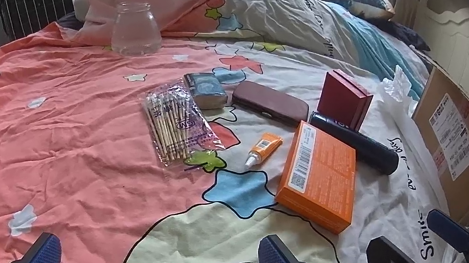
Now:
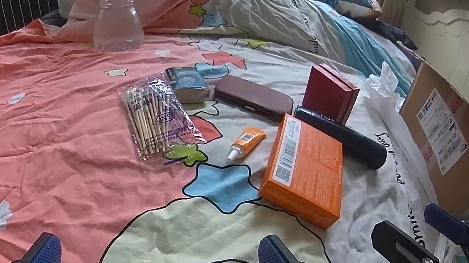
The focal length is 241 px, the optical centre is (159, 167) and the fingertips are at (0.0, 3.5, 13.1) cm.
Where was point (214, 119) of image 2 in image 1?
[232, 126]
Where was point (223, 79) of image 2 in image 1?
[240, 85]
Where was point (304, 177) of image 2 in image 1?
[317, 184]
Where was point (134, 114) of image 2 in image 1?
[155, 121]
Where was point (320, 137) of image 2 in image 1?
[334, 143]
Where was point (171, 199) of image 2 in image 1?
[191, 204]
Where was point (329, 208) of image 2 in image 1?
[341, 214]
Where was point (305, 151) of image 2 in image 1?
[319, 158]
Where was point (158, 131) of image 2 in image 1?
[178, 138]
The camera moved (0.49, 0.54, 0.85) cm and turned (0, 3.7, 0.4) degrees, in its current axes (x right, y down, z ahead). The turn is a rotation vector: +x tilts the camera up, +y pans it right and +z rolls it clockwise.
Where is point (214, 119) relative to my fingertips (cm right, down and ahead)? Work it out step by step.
Same point in image 1: (232, 126)
Lens distortion: small
Corrected for the turn = (232, 126) rotated by (0, -3.7, -0.4) degrees = (215, 126)
Shift in y = 126 − 119 = 7 px, too small to triangulate
Depth ≈ 26.7 cm
Right of the camera ≈ 6.3 cm
Down from the camera ≈ -5.5 cm
From the fingertips = (right, down, depth) − fingertips = (6.3, -5.5, 26.7) − (0.0, 3.5, 13.1) = (6.3, -9.0, 13.6) cm
Between the fingers? no
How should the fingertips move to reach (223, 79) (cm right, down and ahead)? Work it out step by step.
Same point in image 1: (240, 85)
Lens distortion: too large to triangulate
Depth ≈ 30.8 cm
Right of the camera ≈ 8.8 cm
Down from the camera ≈ -12.2 cm
From the fingertips = (right, down, depth) − fingertips = (8.8, -12.2, 30.8) − (0.0, 3.5, 13.1) = (8.8, -15.7, 17.7) cm
Between the fingers? no
